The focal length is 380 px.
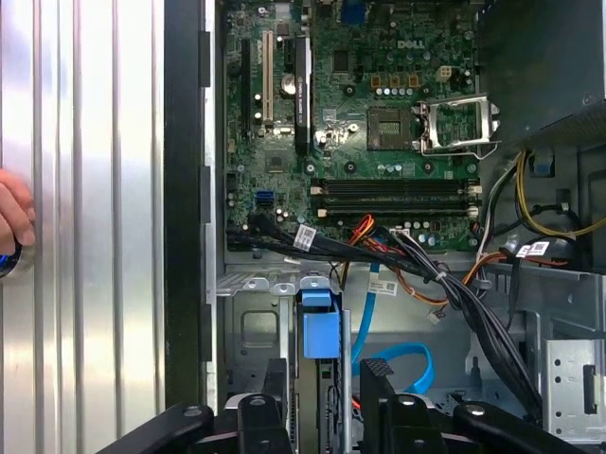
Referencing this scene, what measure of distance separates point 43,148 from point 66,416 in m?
0.27

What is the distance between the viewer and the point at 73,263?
1.225 ft

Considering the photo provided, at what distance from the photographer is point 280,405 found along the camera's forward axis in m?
0.11

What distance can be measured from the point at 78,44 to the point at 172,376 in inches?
14.00

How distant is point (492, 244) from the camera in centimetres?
36.9

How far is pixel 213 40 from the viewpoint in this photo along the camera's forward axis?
0.689 ft

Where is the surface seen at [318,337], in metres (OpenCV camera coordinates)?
(0.010, 0.061, 0.218)

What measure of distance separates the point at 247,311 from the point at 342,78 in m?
0.25

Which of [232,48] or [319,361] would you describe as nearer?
[319,361]

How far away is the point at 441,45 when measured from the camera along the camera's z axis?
0.36m

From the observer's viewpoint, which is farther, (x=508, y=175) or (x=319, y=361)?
(x=508, y=175)

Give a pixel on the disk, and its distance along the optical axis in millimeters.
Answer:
(317, 323), 218 millimeters

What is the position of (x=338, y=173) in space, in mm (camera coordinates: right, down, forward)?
(36, -55, 361)

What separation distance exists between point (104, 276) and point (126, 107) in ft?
0.56

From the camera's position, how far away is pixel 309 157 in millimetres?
360

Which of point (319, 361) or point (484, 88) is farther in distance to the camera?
point (484, 88)

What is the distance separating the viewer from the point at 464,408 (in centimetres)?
10.9

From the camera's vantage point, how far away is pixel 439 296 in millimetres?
368
